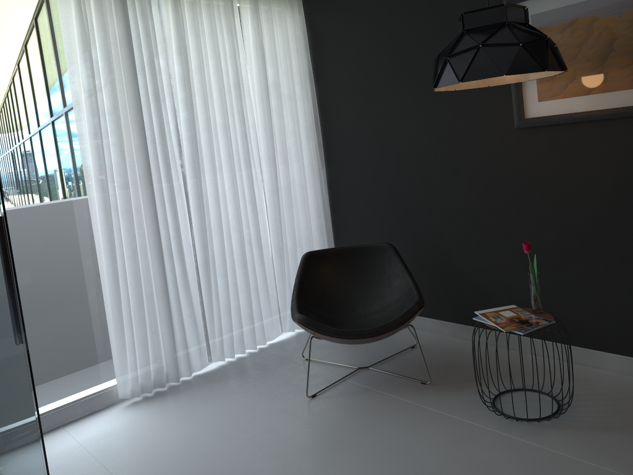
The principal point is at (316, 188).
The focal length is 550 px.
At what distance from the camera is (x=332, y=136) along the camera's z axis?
4.19 m

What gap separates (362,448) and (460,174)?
172 centimetres

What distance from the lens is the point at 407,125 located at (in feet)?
12.0

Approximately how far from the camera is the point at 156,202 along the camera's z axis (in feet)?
11.1

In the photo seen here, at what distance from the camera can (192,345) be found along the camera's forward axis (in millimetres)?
3503

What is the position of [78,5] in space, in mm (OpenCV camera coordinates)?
(-1327, -1017, 3040)

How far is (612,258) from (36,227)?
10.1 ft

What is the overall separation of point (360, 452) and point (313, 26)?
298 cm

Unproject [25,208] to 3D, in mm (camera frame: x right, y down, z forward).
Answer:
(-1584, 105, 2974)

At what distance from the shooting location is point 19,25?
2968 millimetres

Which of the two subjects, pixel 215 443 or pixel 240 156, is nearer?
pixel 215 443

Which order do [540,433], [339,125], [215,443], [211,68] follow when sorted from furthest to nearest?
1. [339,125]
2. [211,68]
3. [215,443]
4. [540,433]

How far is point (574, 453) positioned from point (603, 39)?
1908 millimetres

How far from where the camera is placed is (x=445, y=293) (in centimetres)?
363

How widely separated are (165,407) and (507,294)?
2111mm

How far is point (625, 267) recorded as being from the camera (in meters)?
2.78

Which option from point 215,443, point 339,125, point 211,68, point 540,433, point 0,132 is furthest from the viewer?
point 339,125

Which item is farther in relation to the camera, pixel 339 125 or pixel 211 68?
pixel 339 125

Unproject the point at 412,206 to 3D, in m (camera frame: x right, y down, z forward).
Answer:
(0.66, 0.12, 3.73)

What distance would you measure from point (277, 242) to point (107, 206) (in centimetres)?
128

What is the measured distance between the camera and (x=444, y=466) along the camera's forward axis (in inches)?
89.0

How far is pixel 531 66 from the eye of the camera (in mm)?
2249
